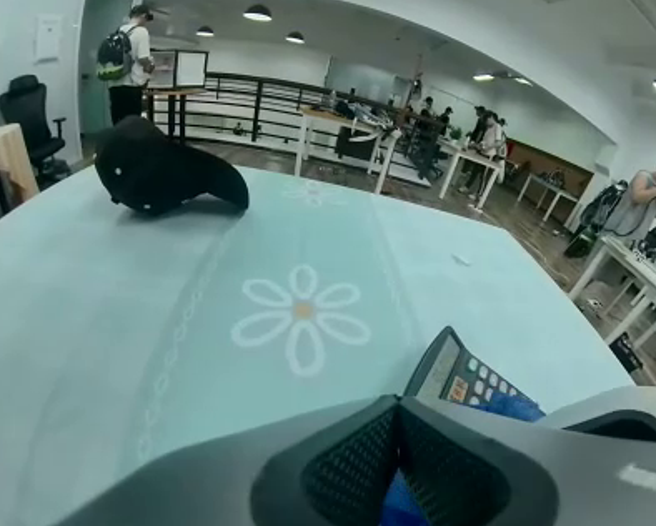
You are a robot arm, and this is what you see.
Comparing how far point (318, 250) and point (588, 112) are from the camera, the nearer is point (318, 250).
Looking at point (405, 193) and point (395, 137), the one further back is point (405, 193).
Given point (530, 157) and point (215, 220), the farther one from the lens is point (530, 157).
